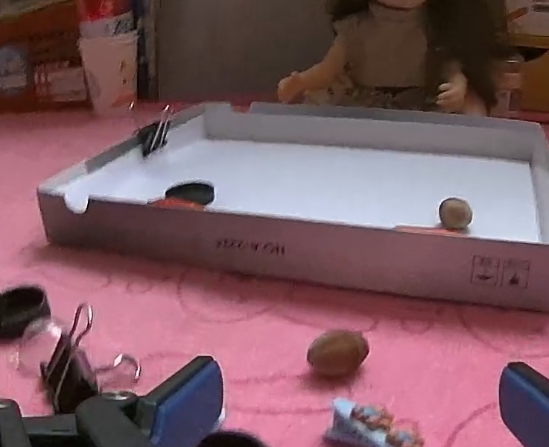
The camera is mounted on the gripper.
the loose nut near (336, 354) z distance from camera (centimetres): 21
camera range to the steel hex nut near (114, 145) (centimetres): no steel hex nut visible
the loose binder clip near (72, 366) range from camera (centimetres): 20
depth order the spot at pixel (210, 354) vs the spot at pixel (115, 7) - farther: spot at pixel (115, 7)
the spot at pixel (267, 439) range from camera (centimetres): 18
